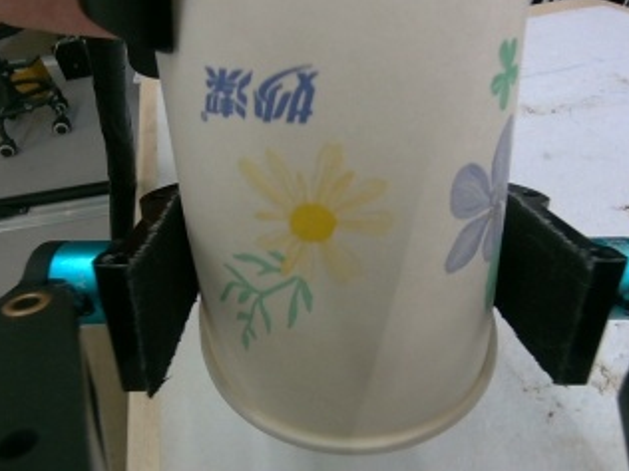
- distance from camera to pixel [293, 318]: 8.0cm
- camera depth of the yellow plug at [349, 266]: not in frame
